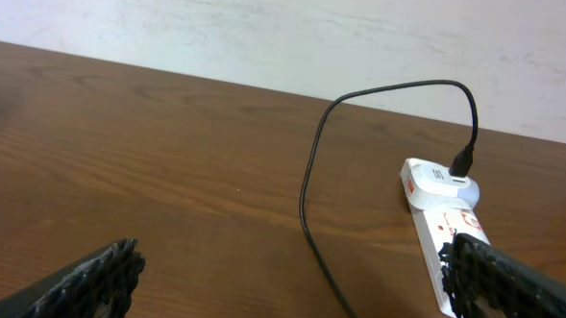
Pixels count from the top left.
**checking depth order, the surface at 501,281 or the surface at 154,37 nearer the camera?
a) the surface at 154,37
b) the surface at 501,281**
b

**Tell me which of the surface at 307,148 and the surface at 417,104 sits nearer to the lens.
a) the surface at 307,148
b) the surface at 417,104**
a

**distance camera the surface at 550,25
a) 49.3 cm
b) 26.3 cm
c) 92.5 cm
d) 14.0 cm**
a

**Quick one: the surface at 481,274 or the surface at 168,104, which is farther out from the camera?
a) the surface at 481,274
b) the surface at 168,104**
b

